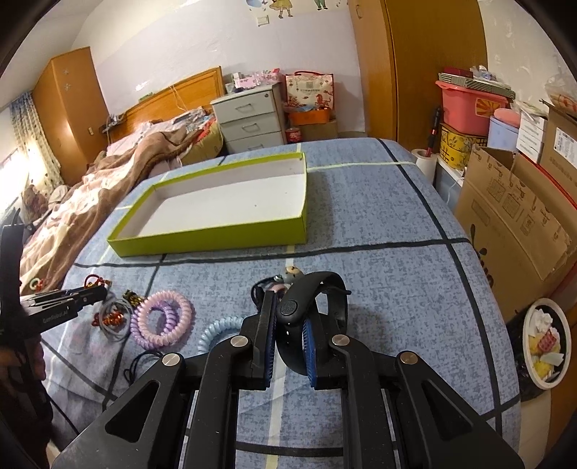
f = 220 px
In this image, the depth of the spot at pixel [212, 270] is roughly 20.9cm.
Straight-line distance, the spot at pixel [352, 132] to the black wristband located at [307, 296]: 186.7cm.
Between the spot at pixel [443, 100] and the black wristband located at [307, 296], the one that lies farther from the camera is the spot at pixel [443, 100].
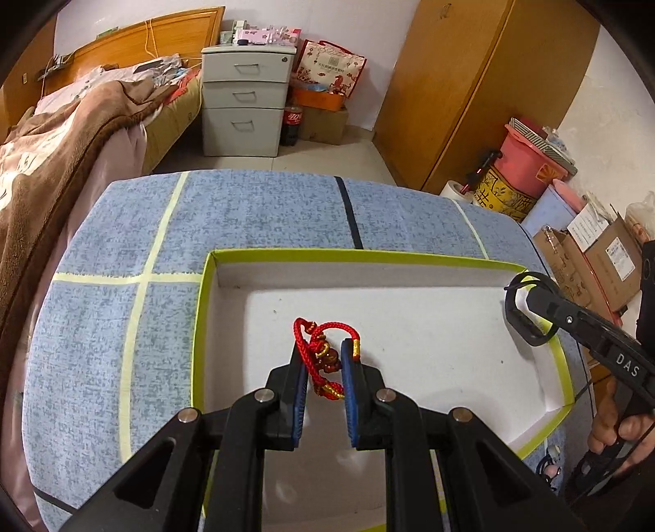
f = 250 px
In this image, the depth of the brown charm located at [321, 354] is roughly 11.8cm.
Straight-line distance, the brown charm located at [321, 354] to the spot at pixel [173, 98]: 105.5cm.
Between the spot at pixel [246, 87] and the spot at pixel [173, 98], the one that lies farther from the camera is the spot at pixel [246, 87].
